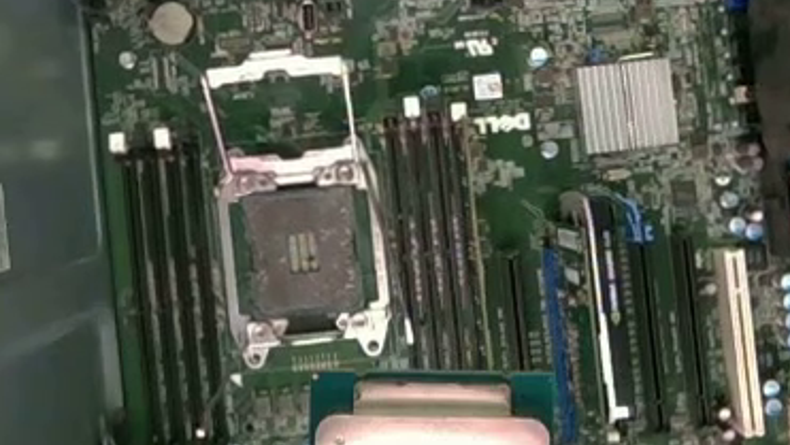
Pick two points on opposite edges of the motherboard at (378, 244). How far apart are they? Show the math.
True size ≈ 30.5 cm
Endpoints: (115, 268), (762, 209)
Size in pixels = √((762 - 115)² + (268 - 209)²) = 650 px
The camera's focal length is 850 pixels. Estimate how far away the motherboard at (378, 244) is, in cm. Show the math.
Depth = focal length × true size / size in pixels = 850 × 30.5 / 650 = 39.9 cm
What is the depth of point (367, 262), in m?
0.396
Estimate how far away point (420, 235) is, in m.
0.394
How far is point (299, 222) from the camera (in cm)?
39.5
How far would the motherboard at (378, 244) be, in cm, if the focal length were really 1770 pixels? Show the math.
Depth = focal length × true size / size in pixels = 1770 × 30.5 / 650 = 83.1 cm
